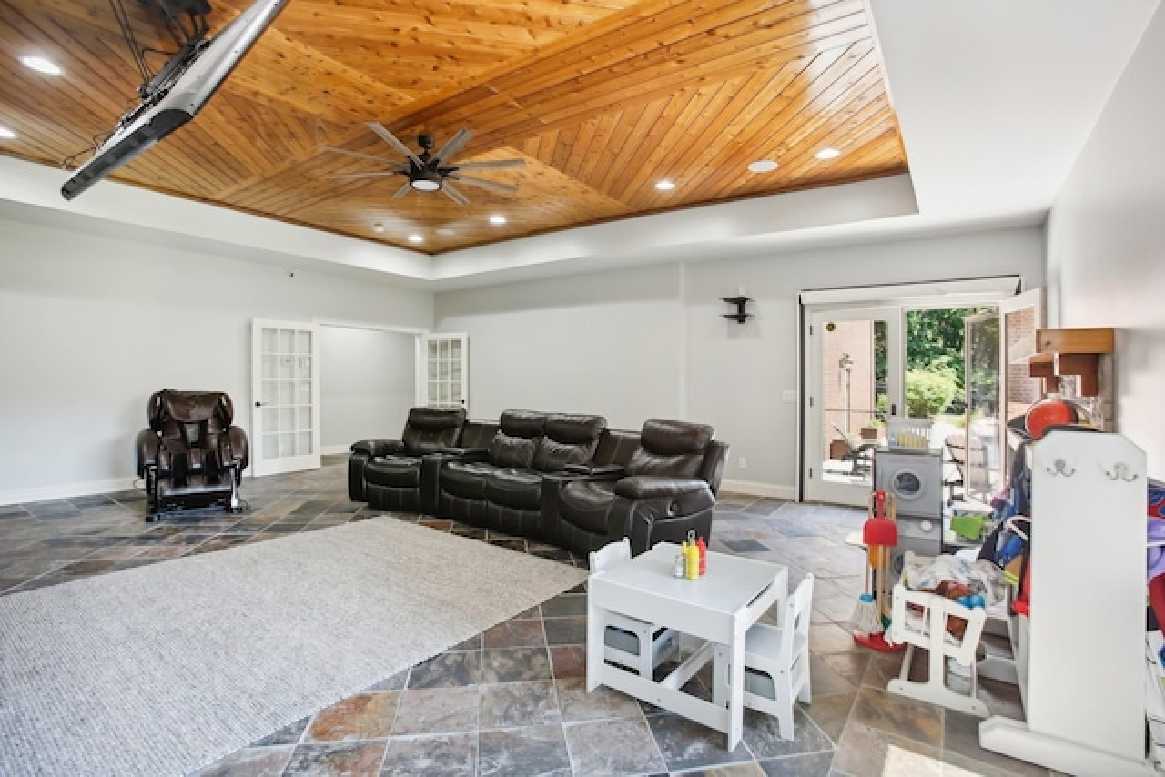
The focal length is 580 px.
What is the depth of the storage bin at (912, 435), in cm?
332.8
